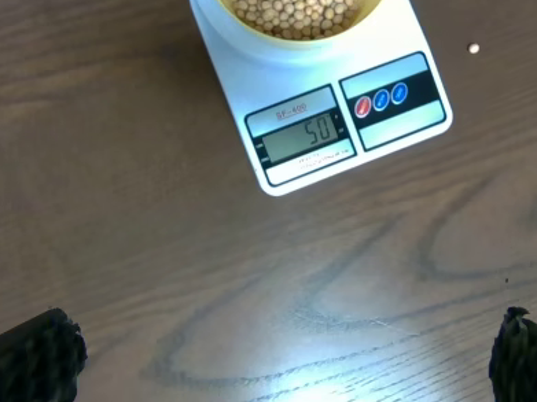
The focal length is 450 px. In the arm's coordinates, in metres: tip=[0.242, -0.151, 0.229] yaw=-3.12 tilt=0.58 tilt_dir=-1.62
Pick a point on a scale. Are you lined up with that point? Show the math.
Scale: pixel (335, 103)
Going straight down, the gripper lands at: (274, 269)
Offset right in the image ≈ 0.042 m
Offset up in the image ≈ 0.119 m
Image right, in the arm's axes = (cos(yaw), sin(yaw)) = (cos(-3.12), sin(-3.12)) = (-1.000, -0.022)
Image up, in the arm's axes = (-sin(yaw), cos(yaw)) = (0.022, -1.000)
Move = offset right × image right + offset up × image up = 0.042 × (-1.000, -0.022) + 0.119 × (0.022, -1.000) = (-0.039, -0.120) m
New position = tip + move = (0.242, -0.151) + (-0.039, -0.120) = (0.203, -0.271) m
Distance to move = √((-0.039)² + (-0.120)²) = 0.126 m
Lined up (within 0.02 m)? 0.126 ≥ 0.02, so no
